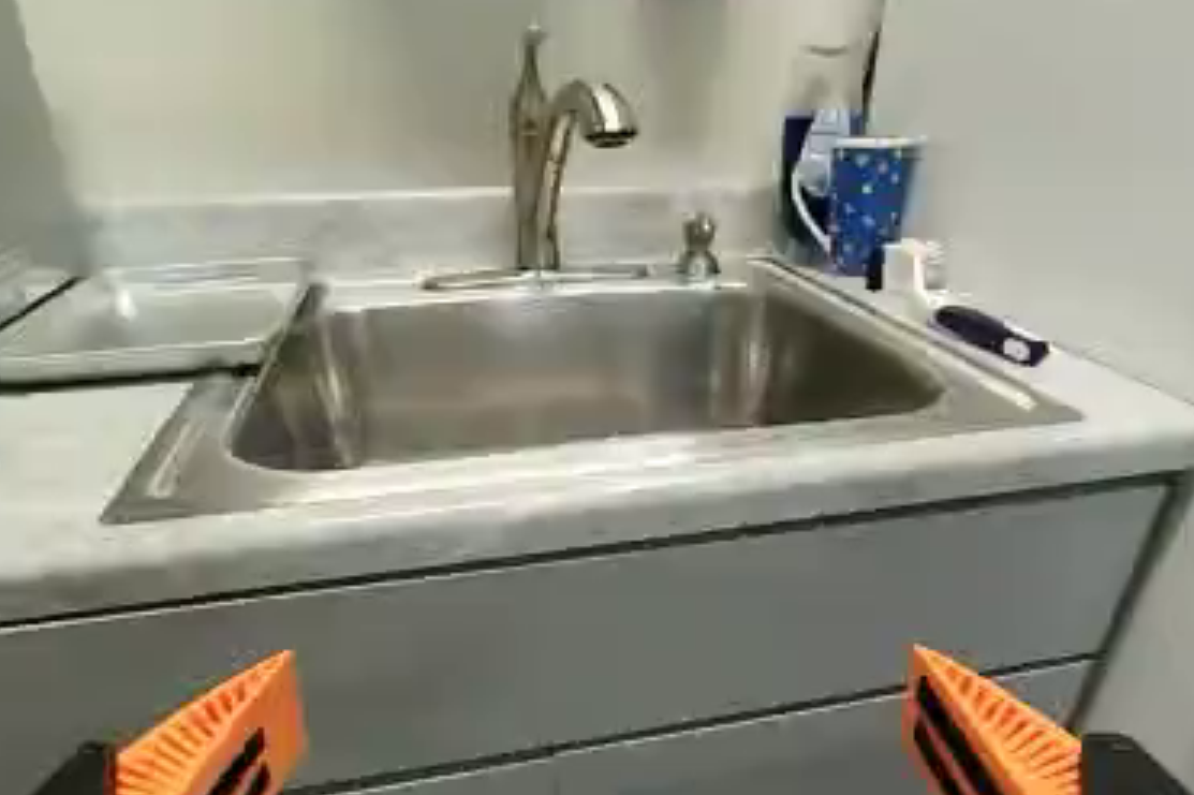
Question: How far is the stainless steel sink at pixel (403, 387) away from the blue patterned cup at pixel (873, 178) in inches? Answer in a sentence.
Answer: The stainless steel sink at pixel (403, 387) and the blue patterned cup at pixel (873, 178) sit about 22.2 in from each other.

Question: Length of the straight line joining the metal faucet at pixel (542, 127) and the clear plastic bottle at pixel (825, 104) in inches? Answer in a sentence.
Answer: The straight-line distance between the metal faucet at pixel (542, 127) and the clear plastic bottle at pixel (825, 104) is 13.4 in.

